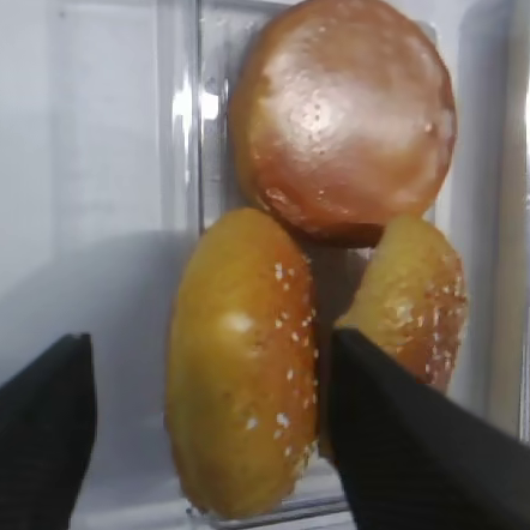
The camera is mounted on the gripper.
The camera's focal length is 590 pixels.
Counting only the direction the gripper points, the sesame bun at (242, 359) is ahead of the jaw tips by 0.021 meters.
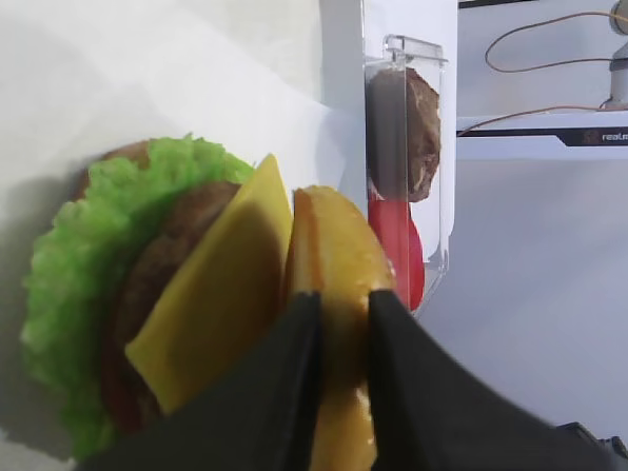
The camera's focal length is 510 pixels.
Counting only the direction the gripper points, the cheese at (215, 306) is ahead of the jaw tips by 0.017 meters.
